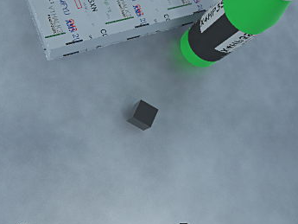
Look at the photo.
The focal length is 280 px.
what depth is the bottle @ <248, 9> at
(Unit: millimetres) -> Maybe 218 mm.
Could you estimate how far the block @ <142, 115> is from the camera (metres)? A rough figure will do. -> 0.24 m from the camera.
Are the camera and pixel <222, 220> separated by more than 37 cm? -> no
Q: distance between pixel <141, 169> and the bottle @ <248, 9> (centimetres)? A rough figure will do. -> I'd say 15 cm.
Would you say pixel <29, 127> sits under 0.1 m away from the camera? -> no
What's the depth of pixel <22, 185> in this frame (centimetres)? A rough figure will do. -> 21 cm, roughly.
